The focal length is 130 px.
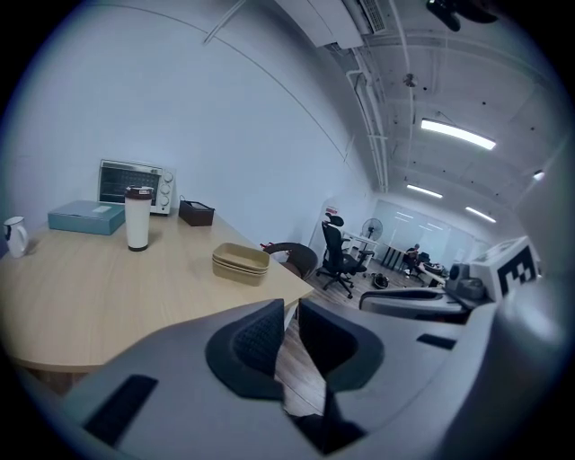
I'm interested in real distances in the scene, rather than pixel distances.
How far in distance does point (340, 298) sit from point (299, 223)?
1.189 m

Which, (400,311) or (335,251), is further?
(335,251)

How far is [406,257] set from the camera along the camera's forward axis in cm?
333.1

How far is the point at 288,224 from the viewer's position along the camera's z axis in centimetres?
174.7

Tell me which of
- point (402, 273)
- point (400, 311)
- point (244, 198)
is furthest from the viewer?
point (402, 273)

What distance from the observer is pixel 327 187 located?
6.946ft

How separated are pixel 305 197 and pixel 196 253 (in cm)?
159.5

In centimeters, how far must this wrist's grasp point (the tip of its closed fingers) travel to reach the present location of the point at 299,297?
31.4

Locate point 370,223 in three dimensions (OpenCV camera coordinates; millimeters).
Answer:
(2387, -224, 3676)

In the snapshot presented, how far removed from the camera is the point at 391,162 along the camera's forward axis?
317.5cm

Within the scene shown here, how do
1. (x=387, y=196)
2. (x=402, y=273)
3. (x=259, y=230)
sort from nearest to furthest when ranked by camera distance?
(x=259, y=230) → (x=402, y=273) → (x=387, y=196)

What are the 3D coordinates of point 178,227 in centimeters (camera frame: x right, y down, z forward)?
(-53.9, -1.4, 54.1)

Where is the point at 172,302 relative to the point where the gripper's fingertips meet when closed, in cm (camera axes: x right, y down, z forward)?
(-25.5, 9.8, 10.1)

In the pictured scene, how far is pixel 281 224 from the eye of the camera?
5.411 ft

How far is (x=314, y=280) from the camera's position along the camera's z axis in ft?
6.348

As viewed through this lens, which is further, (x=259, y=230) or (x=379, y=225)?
(x=379, y=225)

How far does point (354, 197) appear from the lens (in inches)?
122.39

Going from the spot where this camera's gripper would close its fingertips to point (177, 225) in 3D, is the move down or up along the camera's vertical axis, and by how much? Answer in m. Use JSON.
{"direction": "up", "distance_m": 0.077}

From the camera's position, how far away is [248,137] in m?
0.990

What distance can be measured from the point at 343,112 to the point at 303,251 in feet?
7.805

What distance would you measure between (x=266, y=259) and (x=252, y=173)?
0.970 m

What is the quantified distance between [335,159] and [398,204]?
3.431m

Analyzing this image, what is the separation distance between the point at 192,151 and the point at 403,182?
218.18 inches

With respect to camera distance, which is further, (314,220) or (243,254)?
(314,220)

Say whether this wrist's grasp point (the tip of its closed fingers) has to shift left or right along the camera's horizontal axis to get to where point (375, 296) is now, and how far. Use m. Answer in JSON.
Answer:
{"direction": "right", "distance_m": 0.089}

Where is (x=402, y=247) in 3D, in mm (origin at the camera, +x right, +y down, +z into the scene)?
(3607, 544, 3624)

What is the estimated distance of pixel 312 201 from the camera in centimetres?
194.6
